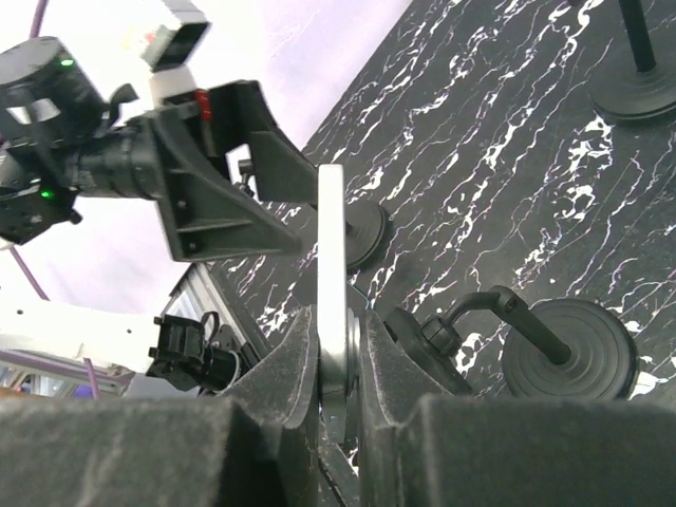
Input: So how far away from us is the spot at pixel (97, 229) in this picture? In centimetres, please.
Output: 83.2 cm.
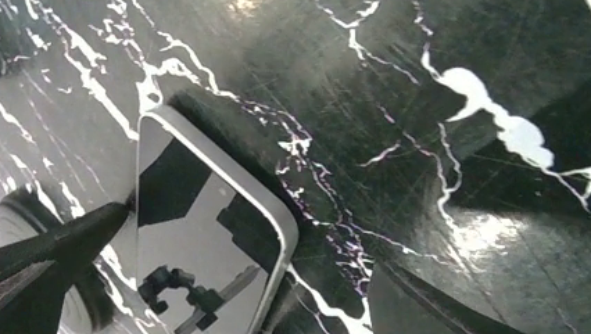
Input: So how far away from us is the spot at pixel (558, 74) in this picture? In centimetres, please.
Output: 12.0 cm.
